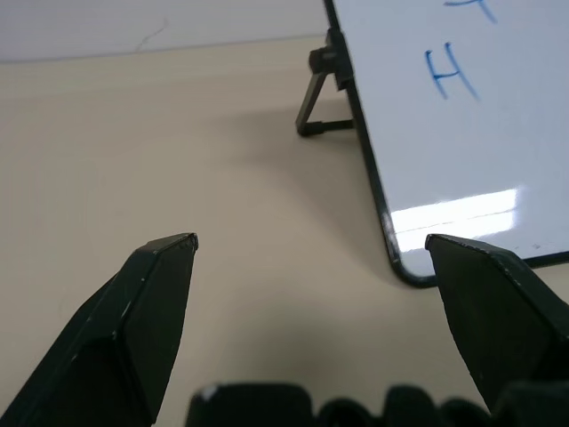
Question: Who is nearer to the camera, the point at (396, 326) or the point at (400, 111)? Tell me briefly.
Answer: The point at (396, 326), I think.

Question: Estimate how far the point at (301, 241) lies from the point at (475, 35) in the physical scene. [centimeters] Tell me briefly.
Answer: Around 15.2 centimeters, point to point.

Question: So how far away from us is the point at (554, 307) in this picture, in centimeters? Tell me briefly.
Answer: 6.3 centimeters.

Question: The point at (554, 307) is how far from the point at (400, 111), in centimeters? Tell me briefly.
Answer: Approximately 13.8 centimeters.

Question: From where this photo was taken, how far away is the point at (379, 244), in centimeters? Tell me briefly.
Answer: I'd say 18.8 centimeters.

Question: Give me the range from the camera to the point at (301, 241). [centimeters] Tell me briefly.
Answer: Depth: 19.4 centimeters.

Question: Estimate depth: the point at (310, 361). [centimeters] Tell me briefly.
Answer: 13.4 centimeters or so.

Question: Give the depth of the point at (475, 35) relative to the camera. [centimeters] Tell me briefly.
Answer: Approximately 19.6 centimeters.

